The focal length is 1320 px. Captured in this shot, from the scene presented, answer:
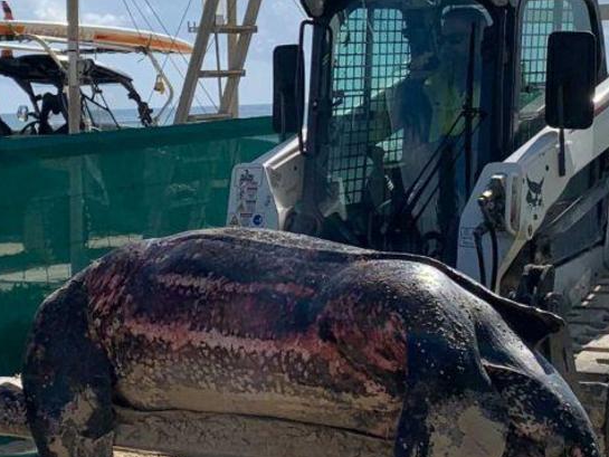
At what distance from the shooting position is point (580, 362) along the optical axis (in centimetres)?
587

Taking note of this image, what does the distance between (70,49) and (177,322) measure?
27.1 feet

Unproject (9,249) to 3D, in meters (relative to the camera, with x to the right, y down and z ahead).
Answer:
(-1.69, 0.12, 7.74)

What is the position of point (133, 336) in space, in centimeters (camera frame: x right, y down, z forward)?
(-64, 40, 498)

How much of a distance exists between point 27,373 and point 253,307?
1053 millimetres

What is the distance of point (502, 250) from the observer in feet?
19.0

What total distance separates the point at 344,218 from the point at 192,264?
5.68 feet

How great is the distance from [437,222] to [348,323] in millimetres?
1821

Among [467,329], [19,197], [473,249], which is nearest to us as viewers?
[467,329]

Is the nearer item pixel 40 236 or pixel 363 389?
pixel 363 389

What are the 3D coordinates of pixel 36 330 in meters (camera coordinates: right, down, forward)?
(-1.04, 0.40, 5.22)

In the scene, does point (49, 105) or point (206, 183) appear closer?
point (206, 183)

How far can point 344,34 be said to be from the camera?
22.1 ft

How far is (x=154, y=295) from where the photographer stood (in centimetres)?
494

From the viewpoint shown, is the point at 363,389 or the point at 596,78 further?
the point at 596,78

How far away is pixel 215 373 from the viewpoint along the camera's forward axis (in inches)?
190

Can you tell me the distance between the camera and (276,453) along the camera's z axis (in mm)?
4918

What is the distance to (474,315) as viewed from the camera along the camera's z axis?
4.59 meters

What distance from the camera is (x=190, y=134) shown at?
8893 millimetres

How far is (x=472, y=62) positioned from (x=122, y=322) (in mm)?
2232

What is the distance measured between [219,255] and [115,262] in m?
0.47

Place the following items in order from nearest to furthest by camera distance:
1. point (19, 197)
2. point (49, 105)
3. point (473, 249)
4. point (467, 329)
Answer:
1. point (467, 329)
2. point (473, 249)
3. point (19, 197)
4. point (49, 105)

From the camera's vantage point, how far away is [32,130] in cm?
1425
